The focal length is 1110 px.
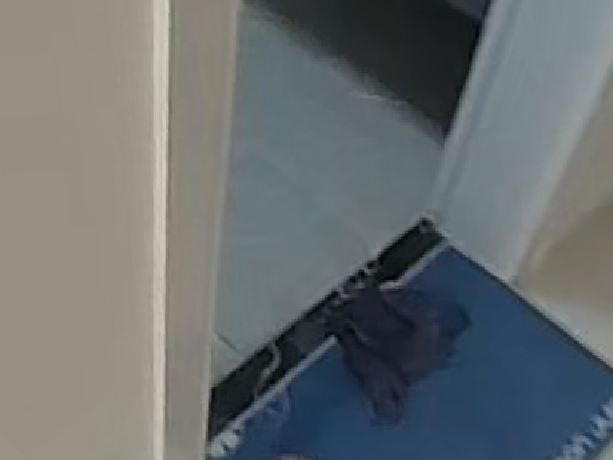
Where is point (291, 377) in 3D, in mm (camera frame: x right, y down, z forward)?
(-23, 229, 1721)

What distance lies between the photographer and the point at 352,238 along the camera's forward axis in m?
1.904

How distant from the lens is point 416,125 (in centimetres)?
197.2

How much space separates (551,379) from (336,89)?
583 mm

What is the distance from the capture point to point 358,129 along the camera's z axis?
6.259 ft

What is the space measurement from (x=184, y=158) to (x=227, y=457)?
92.3 cm

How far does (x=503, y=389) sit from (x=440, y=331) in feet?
0.429

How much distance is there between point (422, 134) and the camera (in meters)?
1.970

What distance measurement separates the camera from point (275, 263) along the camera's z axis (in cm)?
185.9

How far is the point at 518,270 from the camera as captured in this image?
1876 mm

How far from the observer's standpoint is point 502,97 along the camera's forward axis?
1.692 m

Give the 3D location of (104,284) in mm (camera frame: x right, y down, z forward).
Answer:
(-268, 72, 1454)

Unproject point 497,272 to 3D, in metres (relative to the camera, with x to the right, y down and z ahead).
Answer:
(0.313, 0.072, 1.898)

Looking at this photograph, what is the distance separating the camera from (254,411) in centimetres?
169.4

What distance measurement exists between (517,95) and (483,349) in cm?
40.2

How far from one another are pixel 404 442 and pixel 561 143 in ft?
1.615

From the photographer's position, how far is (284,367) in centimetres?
173.8
